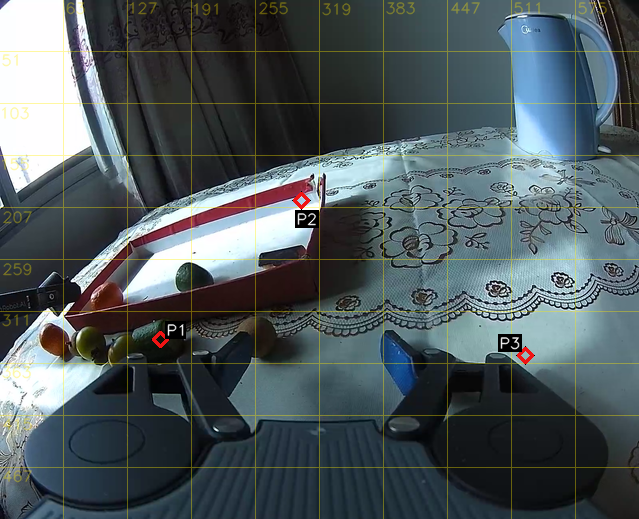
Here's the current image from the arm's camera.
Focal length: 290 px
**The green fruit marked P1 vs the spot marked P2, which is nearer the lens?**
green fruit marked P1

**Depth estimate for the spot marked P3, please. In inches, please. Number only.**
4.9

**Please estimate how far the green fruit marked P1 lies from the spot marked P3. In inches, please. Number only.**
9.3

